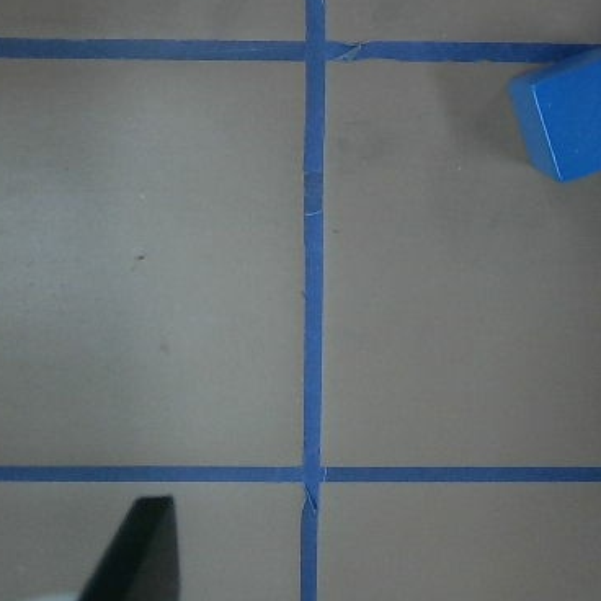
To center the blue block at (580, 108) on the tool axis, the gripper moves 94 mm right and 94 mm up.
For the fingertips to be even with the blue block at (580, 108), the arm must advance 199 mm.
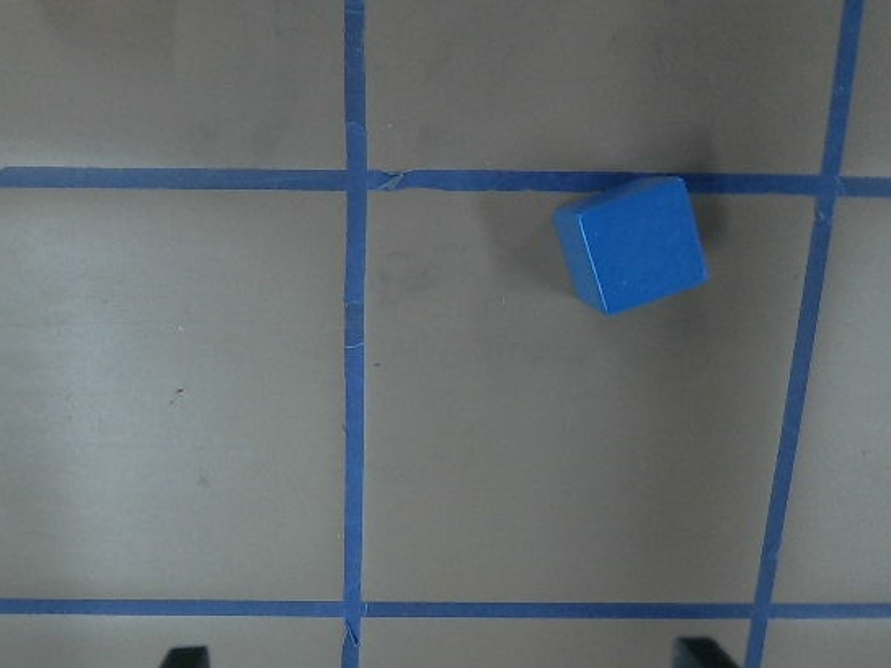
To center the blue block at (629, 239) on the tool axis, the gripper moves 98 mm right and 102 mm up.
For the fingertips to be even with the blue block at (629, 239), the arm must advance 190 mm.
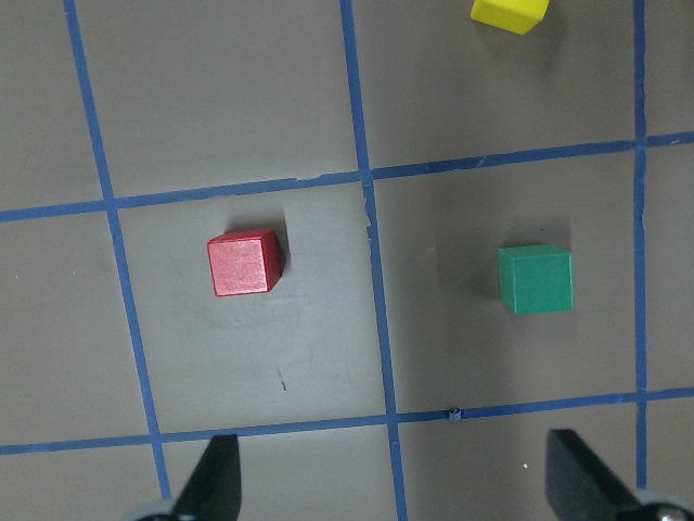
To center the green cube at (536, 279) on the tool axis, the gripper moves 140 mm right and 14 mm up.
For the fingertips to be even with the red block at (244, 257), the arm must advance 262 mm.
